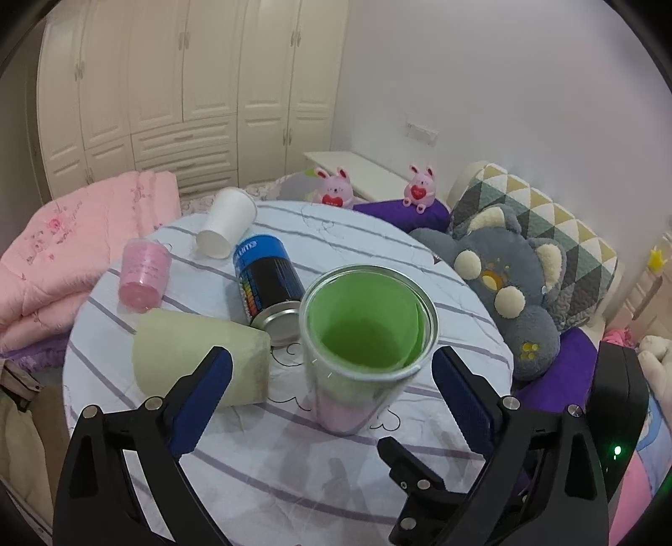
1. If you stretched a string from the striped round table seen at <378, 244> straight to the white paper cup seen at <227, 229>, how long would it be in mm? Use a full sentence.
Between the striped round table seen at <378, 244> and the white paper cup seen at <227, 229>, the distance is 225mm.
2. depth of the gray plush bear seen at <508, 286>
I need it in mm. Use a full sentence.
The picture puts the gray plush bear seen at <508, 286> at a depth of 616mm.
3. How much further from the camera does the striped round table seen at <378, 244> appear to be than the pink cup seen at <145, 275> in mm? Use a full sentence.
Compared with the pink cup seen at <145, 275>, the striped round table seen at <378, 244> is farther from the lens by 168mm.
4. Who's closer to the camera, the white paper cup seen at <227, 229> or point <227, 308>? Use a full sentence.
From the camera's viewpoint, the closer of the white paper cup seen at <227, 229> and point <227, 308> is point <227, 308>.
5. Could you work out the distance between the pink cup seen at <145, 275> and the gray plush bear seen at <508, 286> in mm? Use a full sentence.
Measured in 3D, the distance from the pink cup seen at <145, 275> to the gray plush bear seen at <508, 286> is 811mm.
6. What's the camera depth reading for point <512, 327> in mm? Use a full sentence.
The range from the camera to point <512, 327> is 583mm.
